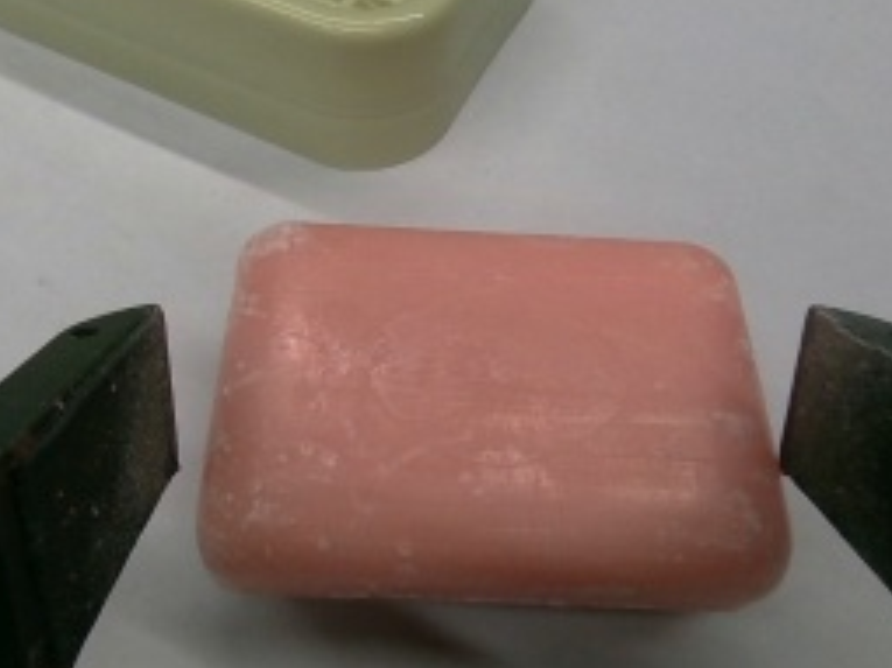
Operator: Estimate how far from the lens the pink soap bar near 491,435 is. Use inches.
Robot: I'd estimate 3.3 inches.
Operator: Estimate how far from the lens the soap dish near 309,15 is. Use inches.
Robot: I'd estimate 5.2 inches.
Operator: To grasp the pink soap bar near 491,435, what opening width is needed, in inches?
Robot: About 1.7 inches across.
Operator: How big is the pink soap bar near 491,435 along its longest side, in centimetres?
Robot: Estimated 6.2 centimetres.
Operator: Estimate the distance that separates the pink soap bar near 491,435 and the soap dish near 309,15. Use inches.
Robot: They're about 3.4 inches apart.
